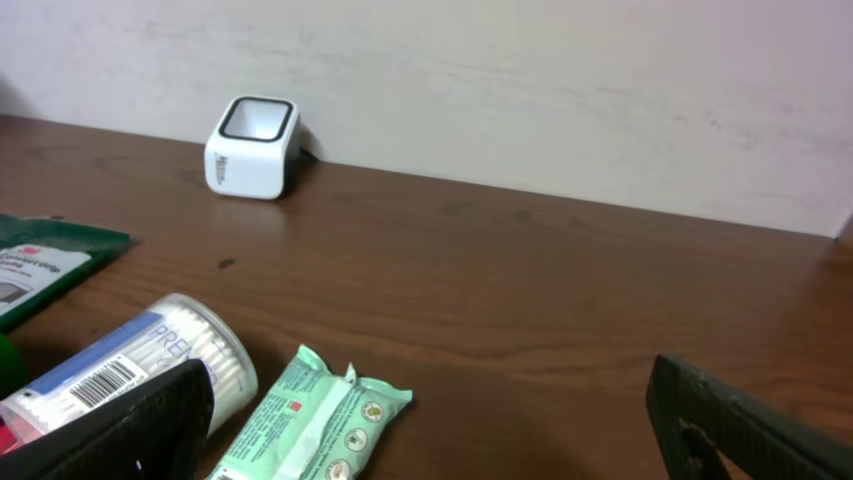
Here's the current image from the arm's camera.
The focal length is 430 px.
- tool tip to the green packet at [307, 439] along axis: 0.092 m
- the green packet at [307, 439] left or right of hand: Left
